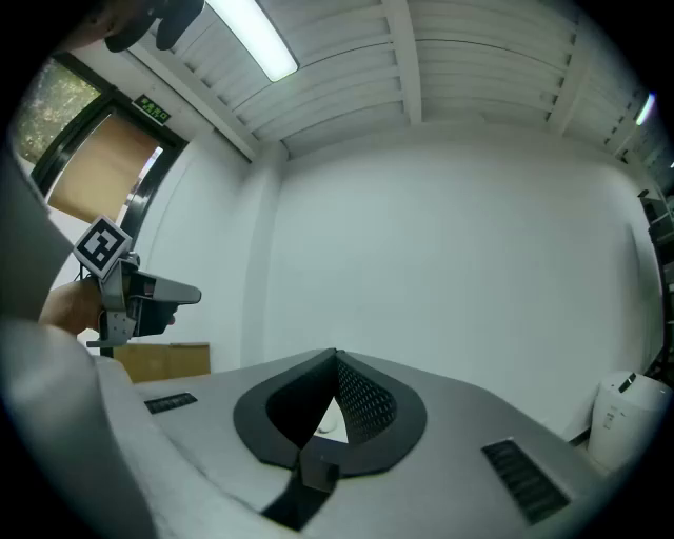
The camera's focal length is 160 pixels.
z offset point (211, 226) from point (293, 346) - 16 centimetres
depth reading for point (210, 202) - 118 centimetres
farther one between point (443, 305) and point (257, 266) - point (257, 266)
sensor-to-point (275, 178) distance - 150 centimetres
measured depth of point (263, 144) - 161 centimetres
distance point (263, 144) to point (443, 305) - 251 centimetres
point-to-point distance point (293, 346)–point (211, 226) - 125 centimetres
